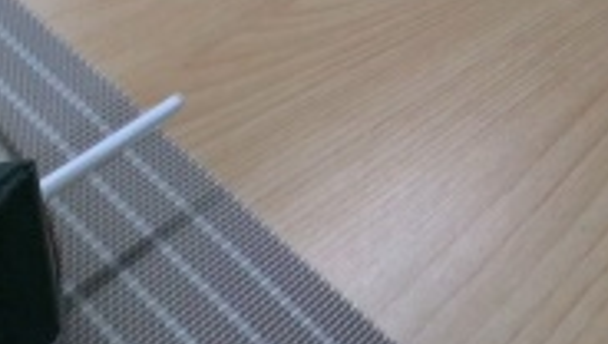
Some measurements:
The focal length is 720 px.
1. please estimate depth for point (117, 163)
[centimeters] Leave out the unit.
21
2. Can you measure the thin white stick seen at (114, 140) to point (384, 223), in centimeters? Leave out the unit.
8
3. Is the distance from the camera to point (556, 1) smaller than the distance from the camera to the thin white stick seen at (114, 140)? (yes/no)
No
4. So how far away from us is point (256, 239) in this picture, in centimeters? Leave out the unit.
20
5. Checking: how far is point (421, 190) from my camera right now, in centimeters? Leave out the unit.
22
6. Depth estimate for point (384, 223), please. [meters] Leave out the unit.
0.21
